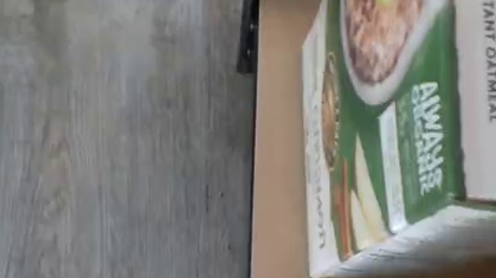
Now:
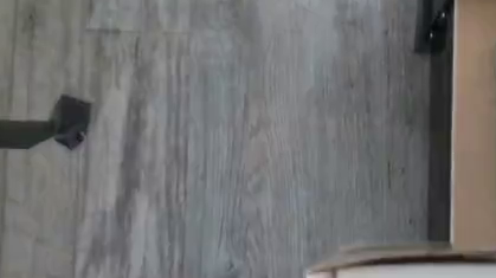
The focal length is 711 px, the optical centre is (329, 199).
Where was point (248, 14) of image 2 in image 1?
[54, 28]
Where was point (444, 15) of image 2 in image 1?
[253, 25]
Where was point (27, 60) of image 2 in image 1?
out of view
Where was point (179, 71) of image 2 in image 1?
out of view
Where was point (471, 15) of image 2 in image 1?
[276, 25]
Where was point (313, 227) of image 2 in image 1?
[118, 257]
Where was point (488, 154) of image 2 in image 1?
[292, 168]
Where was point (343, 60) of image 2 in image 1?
[160, 79]
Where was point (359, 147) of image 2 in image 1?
[174, 170]
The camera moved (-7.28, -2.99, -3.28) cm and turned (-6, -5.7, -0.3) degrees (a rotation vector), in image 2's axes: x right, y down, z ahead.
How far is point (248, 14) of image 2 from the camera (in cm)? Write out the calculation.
In image 1: (54, 28)
Lens distortion: small
With the camera's turn undone = (54, 28) rotated by (6, 5.7, 0.3) degrees = (127, -47)
Shift in x = 127 - 248 = -121 px
Pixels from centre = 127 - 329 = -202 px
Depth = (focal length × move right - pixels from centre × move ahead) / shift = (711 × (-7.28) - (-202) × (-3.28)) / (-121) = (-5176.08 - 662.56) / (-121) = -5838.64 / (-121) = 48.3 cm
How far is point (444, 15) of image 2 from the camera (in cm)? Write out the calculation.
In image 1: (253, 25)
Lens distortion: small
With the camera's turn undone = (253, 25) rotated by (6, 5.7, 0.3) degrees = (324, -55)
Shift in x = 324 - 444 = -120 px
Pixels from centre = 324 - 329 = -5 px
Depth = (focal length × move right - pixels from centre × move ahead) / shift = (711 × (-7.28) - (-5) × (-3.28)) / (-120) = (-5176.08 - 16.4) / (-120) = -5192.48 / (-120) = 43.3 cm
